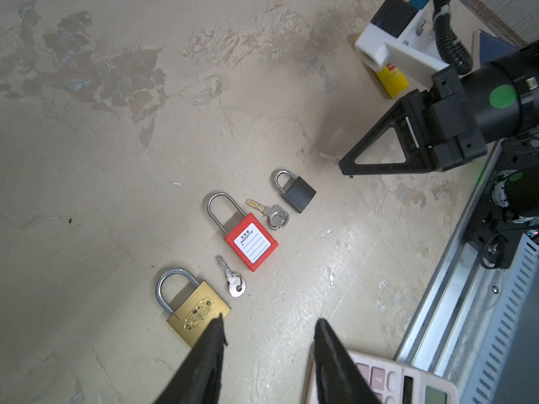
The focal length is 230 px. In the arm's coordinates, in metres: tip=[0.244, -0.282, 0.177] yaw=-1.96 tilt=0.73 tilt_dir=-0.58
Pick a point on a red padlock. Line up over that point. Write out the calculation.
Red padlock: at (252, 244)
Going straight down, the gripper lands at: (242, 290)
Gap right in the picture ≈ 0.009 m
Gap up in the picture ≈ 0.045 m
Picture right, in the arm's axes = (cos(yaw), sin(yaw)) = (cos(-1.96), sin(-1.96)) = (-0.379, -0.925)
Picture up, in the arm's axes = (-sin(yaw), cos(yaw)) = (0.925, -0.379)
Move = gap right × picture right + gap up × picture up = 0.009 × (-0.379, -0.925) + 0.045 × (0.925, -0.379) = (0.038, -0.025) m
Target = tip + move = (0.244, -0.282) + (0.038, -0.025) = (0.282, -0.307) m
Distance to move = √(0.038² + (-0.025)²) = 0.045 m
Already lined up (within 0.02 m)? 0.045 ≥ 0.02, so no
